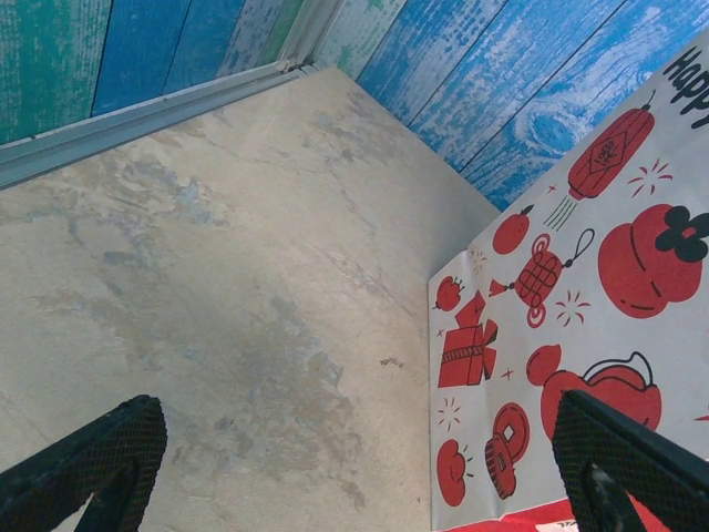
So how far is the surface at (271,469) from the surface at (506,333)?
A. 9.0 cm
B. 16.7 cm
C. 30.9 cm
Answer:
B
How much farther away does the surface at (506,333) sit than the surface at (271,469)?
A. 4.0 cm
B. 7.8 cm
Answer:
A
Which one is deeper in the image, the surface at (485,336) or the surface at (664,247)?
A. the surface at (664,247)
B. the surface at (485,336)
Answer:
B
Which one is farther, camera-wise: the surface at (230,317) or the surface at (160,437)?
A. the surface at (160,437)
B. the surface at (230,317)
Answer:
B
